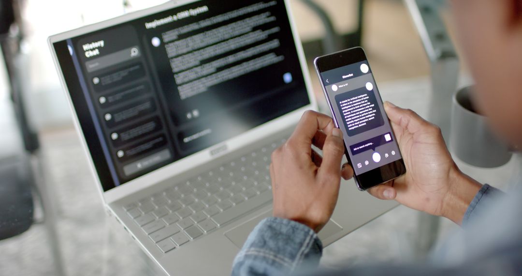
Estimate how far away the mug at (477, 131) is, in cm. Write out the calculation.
Edge pixels: (456, 91), (502, 165)
Actual size across the line of sight ≈ 17.2 cm
Size in pixels = √((502 − 456)² + (165 − 91)²) = 87 px
Focal length ≈ 460 px
Depth = focal length × actual size / size in pixels = 460 × 17.2 / 87 = 90.9 cm
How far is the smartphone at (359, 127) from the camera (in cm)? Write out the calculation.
Edge pixels: (338, 51), (384, 183)
Actual size across the line of sight ≈ 23.8 cm
Size in pixels = √((384 − 338)² + (183 − 51)²) = 140 px
Depth = focal length × actual size / size in pixels = 460 × 23.8 / 140 = 78.2 cm
